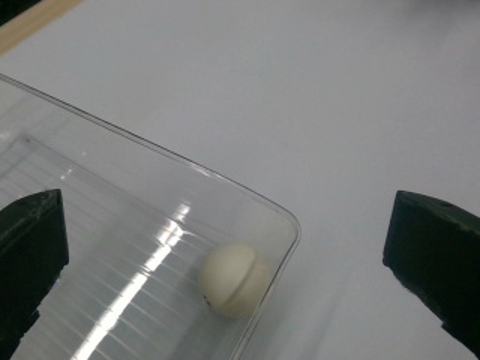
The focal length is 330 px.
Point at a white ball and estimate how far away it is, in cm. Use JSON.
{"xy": [234, 278], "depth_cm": 17.0}
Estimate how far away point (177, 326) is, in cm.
19.8
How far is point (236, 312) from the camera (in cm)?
17.4
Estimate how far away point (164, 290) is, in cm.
21.1
